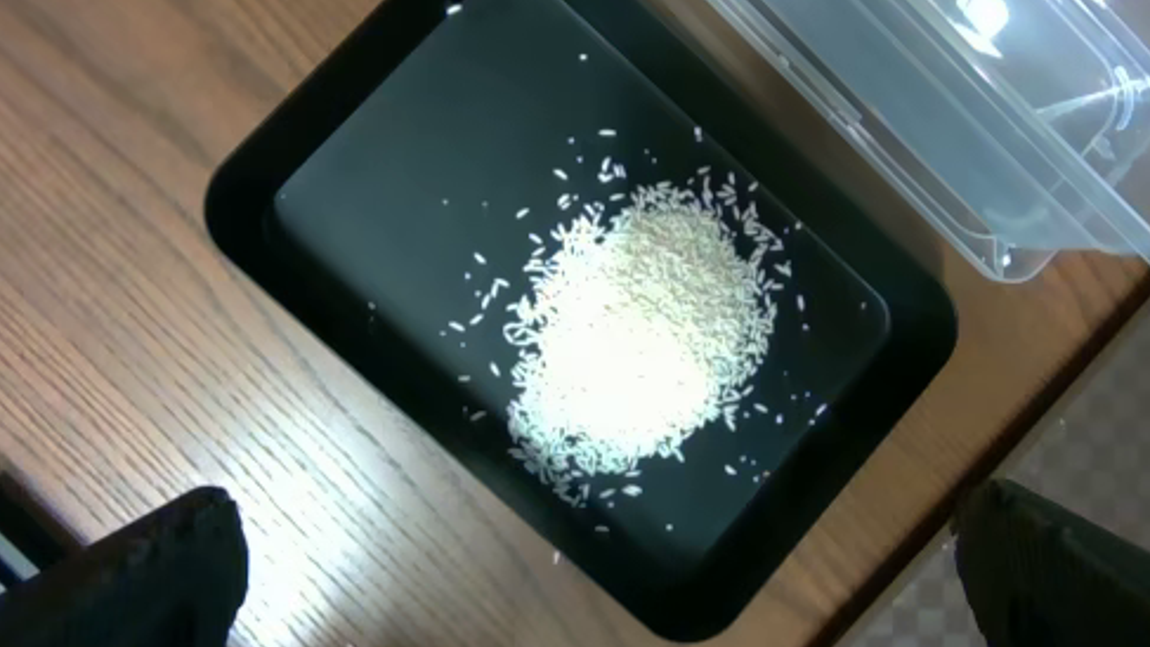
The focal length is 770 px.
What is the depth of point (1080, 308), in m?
0.37
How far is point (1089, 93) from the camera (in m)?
0.37
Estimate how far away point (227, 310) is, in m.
0.33
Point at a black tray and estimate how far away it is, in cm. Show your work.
Location: (508, 60)
Opposite edges: (342, 46), (840, 488)
Size in the image = √((840 - 342)² + (488 - 46)²) = 666 px
Physical size ≈ 29.5 cm
Depth = focal length · physical size / size in the image = 770 · 29.5 / 666 = 34.1 cm
